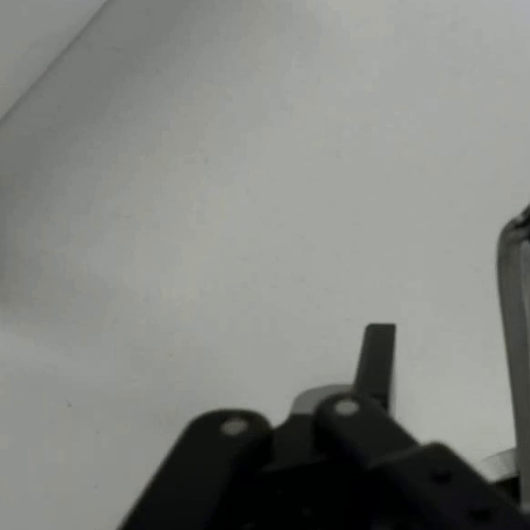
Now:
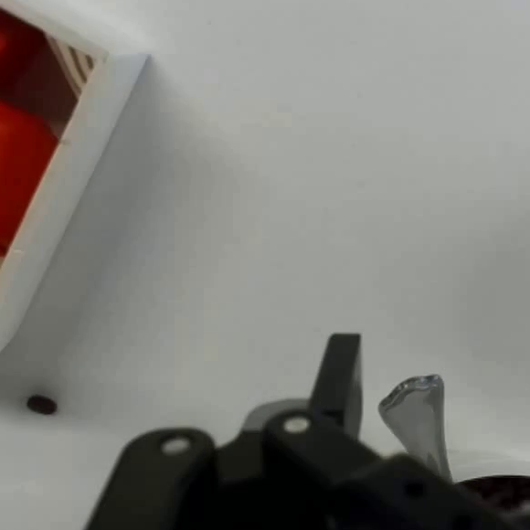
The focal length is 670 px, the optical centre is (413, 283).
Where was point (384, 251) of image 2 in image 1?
[466, 166]
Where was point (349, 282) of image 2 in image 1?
[417, 197]
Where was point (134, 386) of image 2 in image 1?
[102, 281]
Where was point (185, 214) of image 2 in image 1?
[232, 56]
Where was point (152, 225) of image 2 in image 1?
[187, 60]
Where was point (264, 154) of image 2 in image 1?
[345, 7]
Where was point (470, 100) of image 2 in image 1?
out of view
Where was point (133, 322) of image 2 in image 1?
[127, 185]
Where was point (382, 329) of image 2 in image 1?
[447, 272]
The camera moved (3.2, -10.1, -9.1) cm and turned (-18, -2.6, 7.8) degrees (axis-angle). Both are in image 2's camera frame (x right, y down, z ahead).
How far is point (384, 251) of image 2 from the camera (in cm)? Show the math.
Match in image 1: (466, 166)
Lens distortion: small
With the camera's turn undone = (466, 166) rotated by (18, 2.6, -7.8) degrees = (471, -82)
Parallax in y = -82 - 251 = -333 px
Pixels from centre = -82 - 283 = -365 px
Depth = (focal length * move down - pixels from centre * move ahead) / parallax = (670 * (-10.1) - (-365) * (-9.1)) / (-333) = (-6767 - 3321.5) / (-333) = -10088.5 / (-333) = 30.3 cm
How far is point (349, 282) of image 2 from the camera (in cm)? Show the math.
Match in image 1: (417, 197)
Lens distortion: small
With the camera's turn undone = (417, 197) rotated by (18, 2.6, -7.8) degrees = (421, -35)
Parallax in y = -35 - 282 = -317 px
Pixels from centre = -35 - 283 = -318 px
Depth = (focal length * move down - pixels from centre * move ahead) / parallax = (670 * (-10.1) - (-318) * (-9.1)) / (-317) = (-6767 - 2893.8) / (-317) = -9660.8 / (-317) = 30.5 cm
